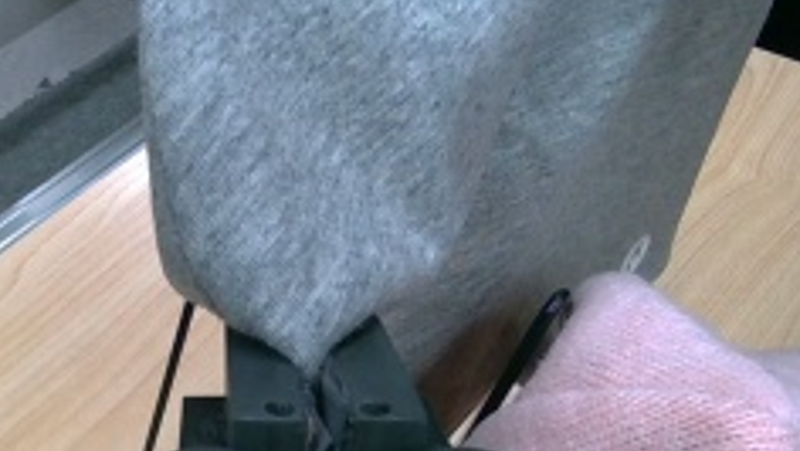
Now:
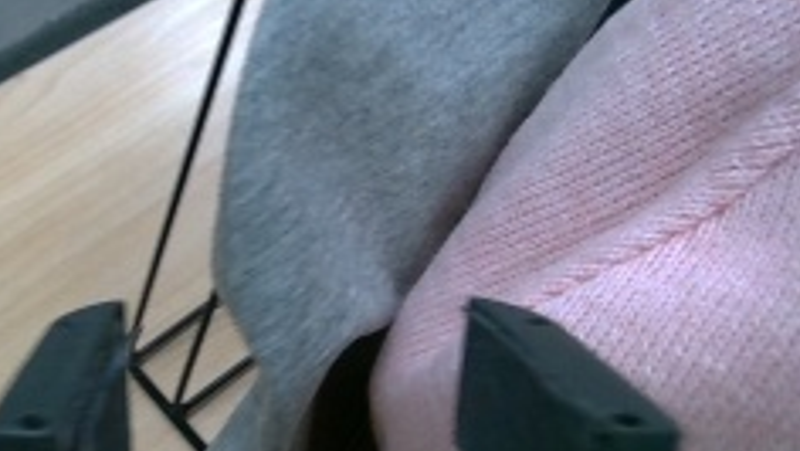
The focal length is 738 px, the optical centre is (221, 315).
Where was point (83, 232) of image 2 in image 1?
[61, 431]
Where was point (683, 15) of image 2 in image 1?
[559, 448]
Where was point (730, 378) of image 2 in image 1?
out of view
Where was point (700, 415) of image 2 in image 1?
out of view
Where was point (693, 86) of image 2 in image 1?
out of view
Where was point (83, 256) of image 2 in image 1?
out of view
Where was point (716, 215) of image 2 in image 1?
out of view
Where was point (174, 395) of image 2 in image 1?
out of view
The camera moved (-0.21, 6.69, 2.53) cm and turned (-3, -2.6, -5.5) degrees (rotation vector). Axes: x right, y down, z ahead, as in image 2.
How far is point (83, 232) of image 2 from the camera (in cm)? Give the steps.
Match in image 1: (61, 431)
Lens distortion: small
Corrected for the turn = (61, 431) rotated by (3, 2.6, 5.5) degrees = (88, 377)
Disparity in y = 377 - 232 = 145 px
Pixels from centre = 377 - 315 = 62 px
Depth = (focal length * move down - pixels from centre * move ahead) / disparity = (738 * 6.69 - 62 * 2.53) / 145 = (4937.22 - 156.86) / 145 = 4780.36 / 145 = 33.0 cm
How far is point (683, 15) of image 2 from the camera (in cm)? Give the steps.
Match in image 1: (559, 448)
Lens distortion: small
Corrected for the turn = (559, 448) rotated by (3, 2.6, 5.5) degrees = (584, 445)
Disparity in y = 445 - 15 = 430 px
Pixels from centre = 445 - 315 = 130 px
Depth = (focal length * move down - pixels from centre * move ahead) / disparity = (738 * 6.69 - 130 * 2.53) / 430 = (4937.22 - 328.9) / 430 = 4608.32 / 430 = 10.7 cm
